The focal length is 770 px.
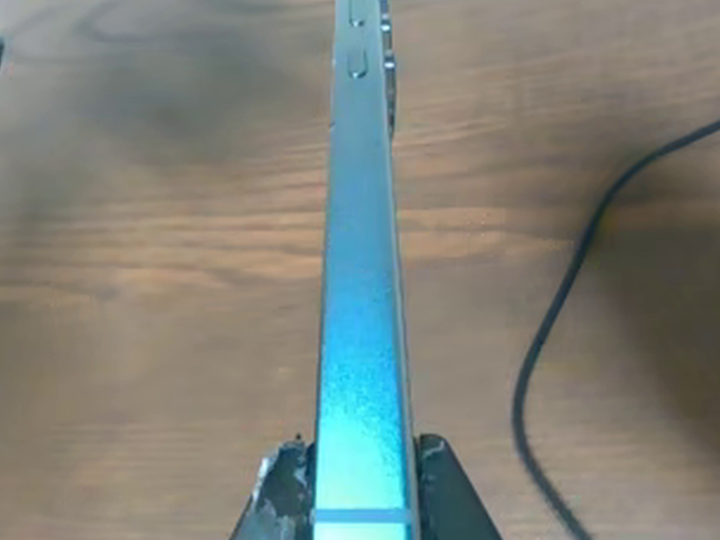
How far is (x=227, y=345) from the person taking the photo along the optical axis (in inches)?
16.36

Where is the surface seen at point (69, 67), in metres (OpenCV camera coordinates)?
(-0.223, -0.156, 0.577)

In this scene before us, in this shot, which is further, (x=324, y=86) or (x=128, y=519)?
(x=324, y=86)

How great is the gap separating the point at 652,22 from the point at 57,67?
42.8 centimetres

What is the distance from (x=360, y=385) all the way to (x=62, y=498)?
1.215 feet

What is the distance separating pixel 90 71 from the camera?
565mm

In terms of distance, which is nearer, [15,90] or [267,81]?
[267,81]

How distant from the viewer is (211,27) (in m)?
0.546

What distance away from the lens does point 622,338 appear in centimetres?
35.2

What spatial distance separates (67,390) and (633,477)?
30.1 cm

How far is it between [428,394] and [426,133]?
0.514ft

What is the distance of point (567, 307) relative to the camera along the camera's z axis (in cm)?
36.7

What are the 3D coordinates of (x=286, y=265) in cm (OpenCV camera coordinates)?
(-4.1, -0.3, 42.8)

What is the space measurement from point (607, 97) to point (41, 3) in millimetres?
475

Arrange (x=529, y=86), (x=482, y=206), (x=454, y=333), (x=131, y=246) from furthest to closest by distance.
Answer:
(x=131, y=246) → (x=529, y=86) → (x=482, y=206) → (x=454, y=333)

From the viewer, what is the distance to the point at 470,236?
0.400 m

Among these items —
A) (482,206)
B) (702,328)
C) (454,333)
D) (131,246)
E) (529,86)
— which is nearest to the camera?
(702,328)

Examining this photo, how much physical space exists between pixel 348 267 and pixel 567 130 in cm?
34.3

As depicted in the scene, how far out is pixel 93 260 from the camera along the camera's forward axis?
47.5 centimetres

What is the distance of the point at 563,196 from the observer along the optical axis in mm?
395

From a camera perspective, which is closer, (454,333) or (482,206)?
(454,333)

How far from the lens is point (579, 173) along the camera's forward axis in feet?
1.308

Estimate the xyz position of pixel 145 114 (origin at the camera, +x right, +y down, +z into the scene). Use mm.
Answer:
(-149, -108, 523)
